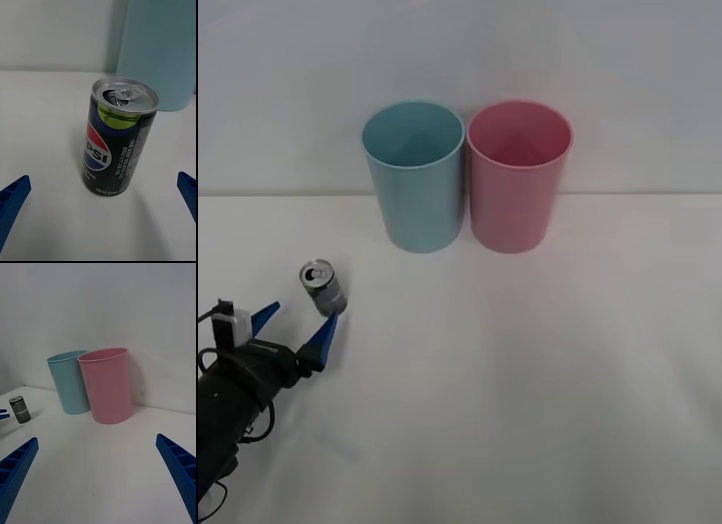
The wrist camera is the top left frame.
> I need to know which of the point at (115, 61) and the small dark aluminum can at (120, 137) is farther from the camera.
The point at (115, 61).
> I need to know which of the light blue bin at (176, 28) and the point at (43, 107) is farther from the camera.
The point at (43, 107).
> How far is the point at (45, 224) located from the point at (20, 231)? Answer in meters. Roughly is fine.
~0.02 meters.
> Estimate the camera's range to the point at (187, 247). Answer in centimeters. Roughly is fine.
~16 centimeters.
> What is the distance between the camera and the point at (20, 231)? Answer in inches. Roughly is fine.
~6 inches.
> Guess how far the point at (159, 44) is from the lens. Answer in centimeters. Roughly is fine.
~27 centimeters.
